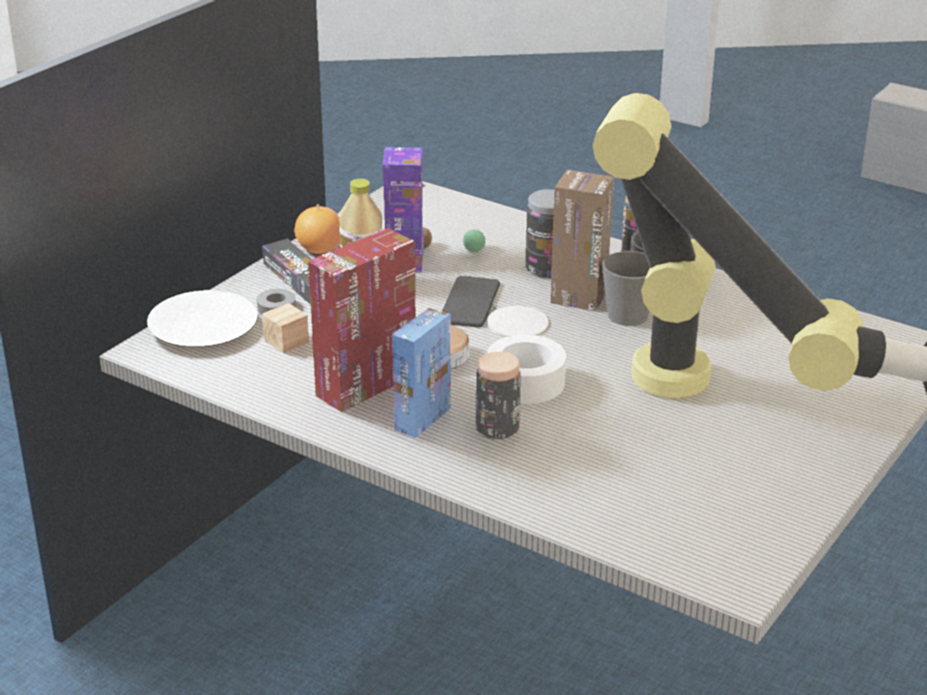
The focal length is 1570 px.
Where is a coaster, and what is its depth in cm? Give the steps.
Pixel: (518, 321)
Opposite edges: (488, 322), (546, 320)
Apparent span = √((546 − 488)² + (322 − 320)²) = 58 px
Actual span ≈ 9.3 cm
Distance = focal length × actual span / apparent span = 1570 × 9.3 / 58 = 251.7 cm
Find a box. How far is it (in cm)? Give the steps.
Pixel: (405, 195)
Opposite edges: (385, 210), (422, 209)
Apparent span = √((422 − 385)² + (210 − 209)²) = 37 px
Actual span ≈ 6.1 cm
Distance = focal length × actual span / apparent span = 1570 × 6.1 / 37 = 258.8 cm
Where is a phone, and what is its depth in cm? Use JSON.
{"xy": [470, 300], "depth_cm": 252.4}
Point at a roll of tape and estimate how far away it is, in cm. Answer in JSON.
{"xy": [536, 366], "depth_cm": 235.6}
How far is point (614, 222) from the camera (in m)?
4.270
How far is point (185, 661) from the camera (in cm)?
278.7
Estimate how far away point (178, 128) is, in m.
2.680
